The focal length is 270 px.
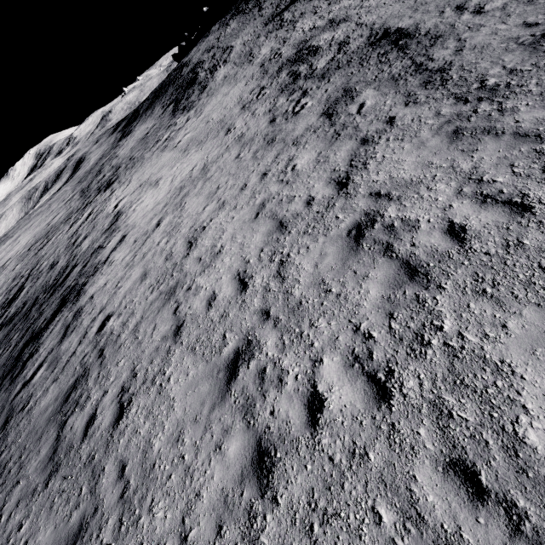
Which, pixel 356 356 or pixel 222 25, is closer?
pixel 356 356

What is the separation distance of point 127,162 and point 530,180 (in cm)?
3605

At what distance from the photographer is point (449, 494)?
304 centimetres

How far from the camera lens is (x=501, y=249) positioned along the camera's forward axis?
453 cm

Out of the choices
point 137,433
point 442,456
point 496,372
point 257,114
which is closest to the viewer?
point 442,456

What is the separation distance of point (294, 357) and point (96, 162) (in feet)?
199

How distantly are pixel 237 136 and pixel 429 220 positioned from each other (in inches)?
563

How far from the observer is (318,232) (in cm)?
707

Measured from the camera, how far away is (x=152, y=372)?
6695 mm

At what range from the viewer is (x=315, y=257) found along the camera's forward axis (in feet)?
21.4

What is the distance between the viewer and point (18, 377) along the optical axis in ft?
34.2

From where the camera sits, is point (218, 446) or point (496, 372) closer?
point (496, 372)

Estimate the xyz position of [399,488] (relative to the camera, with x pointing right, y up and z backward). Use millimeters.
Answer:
(1525, -2585, -3264)

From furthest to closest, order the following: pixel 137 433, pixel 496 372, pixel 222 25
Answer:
pixel 222 25, pixel 137 433, pixel 496 372

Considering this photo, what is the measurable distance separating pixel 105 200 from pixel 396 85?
23585mm

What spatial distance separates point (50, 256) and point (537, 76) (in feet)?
88.9

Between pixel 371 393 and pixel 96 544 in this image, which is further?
pixel 96 544

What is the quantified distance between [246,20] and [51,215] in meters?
40.5

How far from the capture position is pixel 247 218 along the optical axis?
9.43 meters

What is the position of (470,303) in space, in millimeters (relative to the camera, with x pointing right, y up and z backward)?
(3060, -480, -4211)

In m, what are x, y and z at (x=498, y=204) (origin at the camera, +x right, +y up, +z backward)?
(4.22, 1.26, -5.09)

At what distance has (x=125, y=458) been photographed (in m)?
5.45

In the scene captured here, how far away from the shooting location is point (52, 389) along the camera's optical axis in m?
8.57
